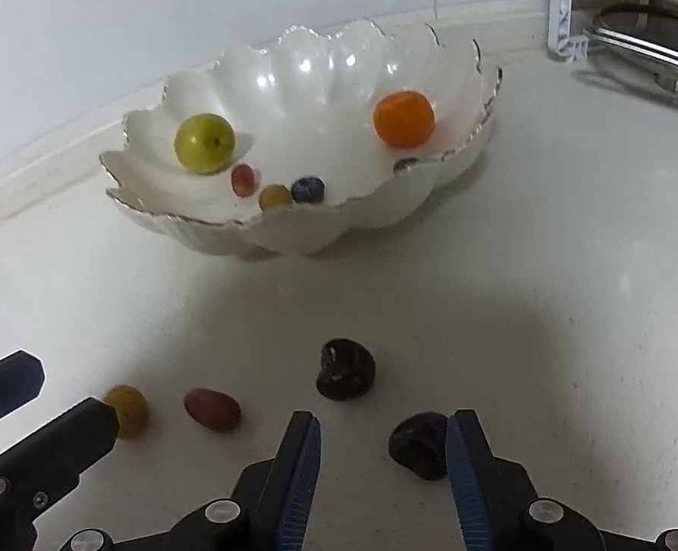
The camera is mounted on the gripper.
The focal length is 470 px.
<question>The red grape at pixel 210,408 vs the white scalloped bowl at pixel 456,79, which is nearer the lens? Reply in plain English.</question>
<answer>That would be the red grape.</answer>
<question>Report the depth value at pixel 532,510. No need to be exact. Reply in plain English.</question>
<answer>Depth: 0.07 m.</answer>
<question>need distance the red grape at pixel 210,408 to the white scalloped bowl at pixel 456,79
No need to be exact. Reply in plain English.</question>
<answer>The distance is about 0.28 m.</answer>
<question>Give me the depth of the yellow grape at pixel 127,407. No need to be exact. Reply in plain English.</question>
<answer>Depth: 0.21 m.</answer>
